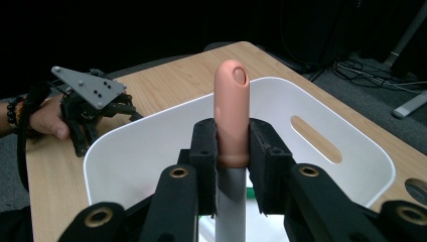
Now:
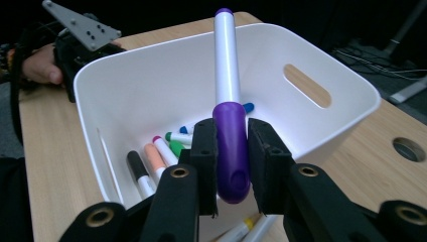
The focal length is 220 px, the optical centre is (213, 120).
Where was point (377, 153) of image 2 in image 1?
[389, 198]
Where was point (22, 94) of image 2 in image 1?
[29, 143]
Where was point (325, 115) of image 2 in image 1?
[336, 170]
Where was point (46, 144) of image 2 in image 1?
[53, 200]
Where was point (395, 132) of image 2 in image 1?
[407, 173]
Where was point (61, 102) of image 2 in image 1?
[68, 151]
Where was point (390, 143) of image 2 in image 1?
[403, 186]
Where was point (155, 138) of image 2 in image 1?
hidden
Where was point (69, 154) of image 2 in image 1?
[77, 211]
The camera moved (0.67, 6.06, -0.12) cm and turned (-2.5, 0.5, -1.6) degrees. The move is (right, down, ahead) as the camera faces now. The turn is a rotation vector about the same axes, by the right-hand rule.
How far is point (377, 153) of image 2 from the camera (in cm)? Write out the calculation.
Match in image 1: (389, 198)
Lens distortion: small
With the camera's turn undone = (389, 198) rotated by (2.5, -0.5, 1.6) degrees = (381, 192)
Shift in y = 192 - 153 = 39 px
Pixels from centre = 192 - 120 = 72 px
Depth = (focal length * move down - pixels from centre * move ahead) / shift = (220 * 6.06 - 72 * (-0.12)) / 39 = (1333.2 - (-8.64)) / 39 = 1341.84 / 39 = 34.4 cm
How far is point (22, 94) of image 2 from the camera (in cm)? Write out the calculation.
Match in image 1: (29, 143)
Lens distortion: small
With the camera's turn undone = (29, 143) rotated by (2.5, -0.5, 1.6) degrees = (26, 128)
Shift in y = 128 - 94 = 34 px
Pixels from centre = 128 - 120 = 8 px
Depth = (focal length * move down - pixels from centre * move ahead) / shift = (220 * 6.06 - 8 * (-0.12)) / 34 = (1333.2 - (-0.96)) / 34 = 1334.16 / 34 = 39.2 cm
